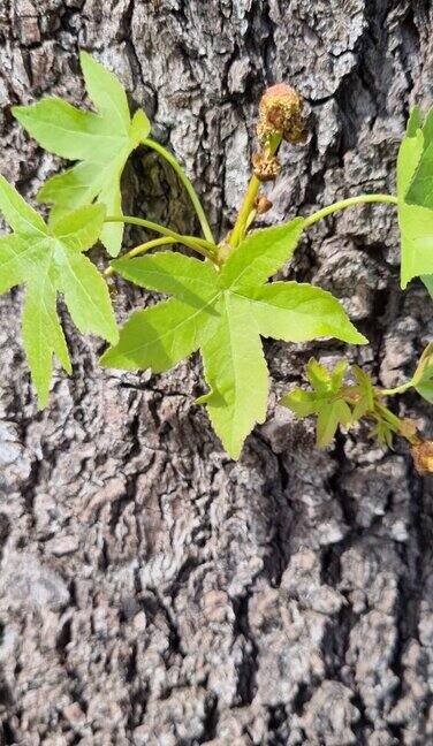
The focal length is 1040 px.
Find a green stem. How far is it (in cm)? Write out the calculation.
Pixel: (172, 234)
Edges: (108, 215), (215, 251)
Span in pixels = sqrt((215 - 108)^2 + (251 - 215)^2) = 113 px
Real span ≈ 3.1 cm
Distance from the camera = focal length * real span / span in pixels = 1040 * 3.1 / 113 = 28.5 cm
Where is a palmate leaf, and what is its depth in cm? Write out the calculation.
Pixel: (226, 324)
Edges: (101, 358), (336, 301)
Span in pixels = sqrt((336 - 101)^2 + (358 - 301)^2) = 242 px
Real span ≈ 6.2 cm
Distance from the camera = focal length * real span / span in pixels = 1040 * 6.2 / 242 = 26.6 cm
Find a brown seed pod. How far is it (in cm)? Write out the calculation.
Pixel: (281, 114)
Edges: (276, 84), (286, 139)
Span in pixels = sqrt((286 - 276)^2 + (139 - 84)^2) = 56 px
Real span ≈ 1.5 cm
Distance from the camera = focal length * real span / span in pixels = 1040 * 1.5 / 56 = 27.9 cm
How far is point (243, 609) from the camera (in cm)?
29.8
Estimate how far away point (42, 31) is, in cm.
29.8
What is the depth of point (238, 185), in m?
0.312
